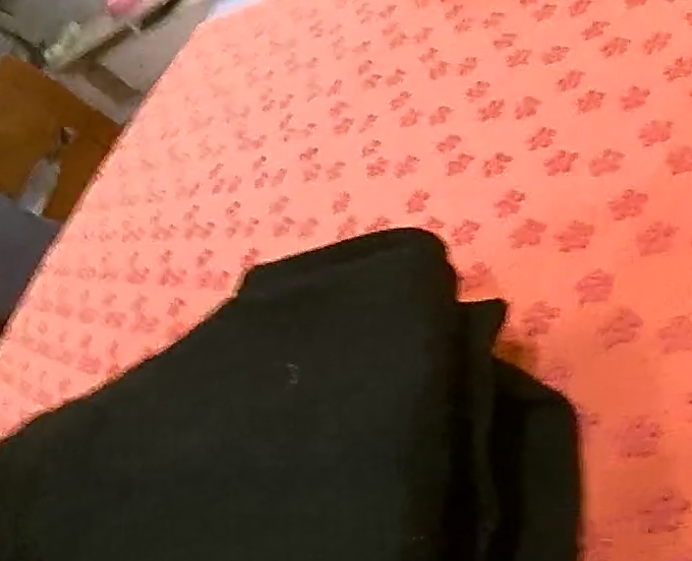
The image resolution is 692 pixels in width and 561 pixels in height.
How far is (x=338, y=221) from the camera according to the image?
315 millimetres

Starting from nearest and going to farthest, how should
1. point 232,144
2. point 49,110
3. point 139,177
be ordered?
point 232,144, point 139,177, point 49,110

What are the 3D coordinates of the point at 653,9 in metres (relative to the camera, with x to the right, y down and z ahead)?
(0.113, -0.107, 0.259)

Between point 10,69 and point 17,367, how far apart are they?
36.1cm

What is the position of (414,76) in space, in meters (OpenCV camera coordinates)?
(0.030, -0.095, 0.342)

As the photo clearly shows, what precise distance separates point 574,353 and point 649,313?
2.4cm

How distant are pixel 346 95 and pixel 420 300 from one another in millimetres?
236

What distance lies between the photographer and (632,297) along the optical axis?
7.77 inches

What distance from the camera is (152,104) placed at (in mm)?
618

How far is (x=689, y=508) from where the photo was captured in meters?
0.153

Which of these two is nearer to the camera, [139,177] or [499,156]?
[499,156]

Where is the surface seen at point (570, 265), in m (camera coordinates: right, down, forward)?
(0.066, -0.005, 0.219)

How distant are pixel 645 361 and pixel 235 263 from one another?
216mm

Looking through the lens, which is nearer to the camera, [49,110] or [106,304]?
[106,304]

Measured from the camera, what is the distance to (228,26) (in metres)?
0.596

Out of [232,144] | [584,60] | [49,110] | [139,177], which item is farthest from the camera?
[49,110]

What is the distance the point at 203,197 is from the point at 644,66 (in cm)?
26.0

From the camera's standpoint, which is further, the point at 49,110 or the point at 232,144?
the point at 49,110

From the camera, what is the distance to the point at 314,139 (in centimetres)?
37.1

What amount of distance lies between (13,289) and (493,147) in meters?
0.496

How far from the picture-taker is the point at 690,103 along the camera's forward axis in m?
0.221

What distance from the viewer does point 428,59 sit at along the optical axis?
0.348m

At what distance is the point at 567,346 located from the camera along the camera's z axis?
0.668ft
